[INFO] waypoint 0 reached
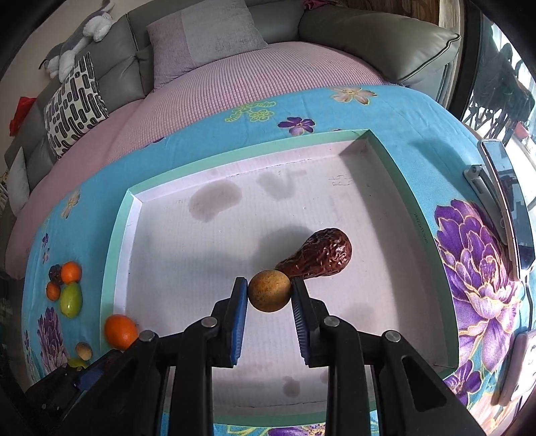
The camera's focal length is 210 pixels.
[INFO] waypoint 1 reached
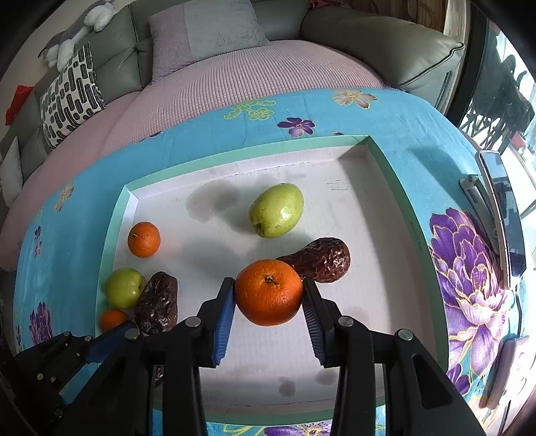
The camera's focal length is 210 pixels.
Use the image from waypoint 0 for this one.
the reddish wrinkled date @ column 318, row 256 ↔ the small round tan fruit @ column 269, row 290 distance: 4.1 centimetres
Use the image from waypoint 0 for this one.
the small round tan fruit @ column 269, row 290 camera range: 11.0 centimetres
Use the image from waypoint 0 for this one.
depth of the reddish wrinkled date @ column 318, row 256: 13.0 centimetres
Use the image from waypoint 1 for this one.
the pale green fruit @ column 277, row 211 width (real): 4.6 centimetres
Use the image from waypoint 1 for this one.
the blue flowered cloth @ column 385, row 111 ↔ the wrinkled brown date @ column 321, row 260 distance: 28.2 centimetres
